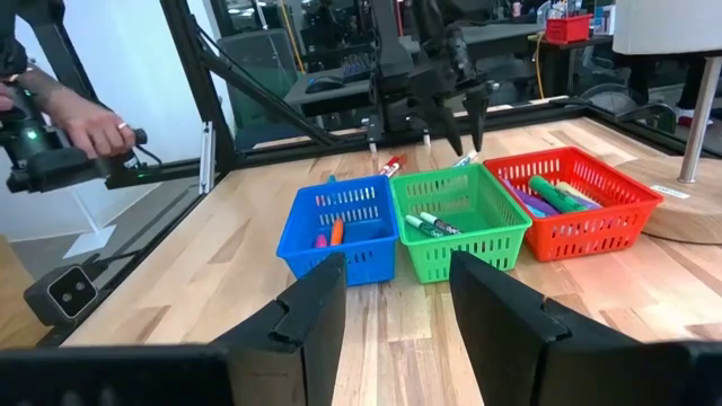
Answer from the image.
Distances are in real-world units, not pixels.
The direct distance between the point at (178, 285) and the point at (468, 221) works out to 340 mm.
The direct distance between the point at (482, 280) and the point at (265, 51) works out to 2674 mm.
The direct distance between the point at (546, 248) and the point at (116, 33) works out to 2917 mm.
